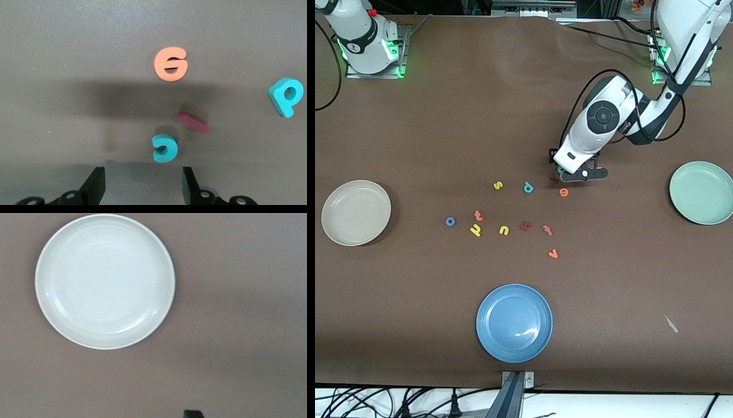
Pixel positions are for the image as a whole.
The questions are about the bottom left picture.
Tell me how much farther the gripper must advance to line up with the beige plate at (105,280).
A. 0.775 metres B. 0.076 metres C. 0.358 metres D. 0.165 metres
C
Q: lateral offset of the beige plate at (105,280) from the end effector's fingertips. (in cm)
1.3 centimetres right
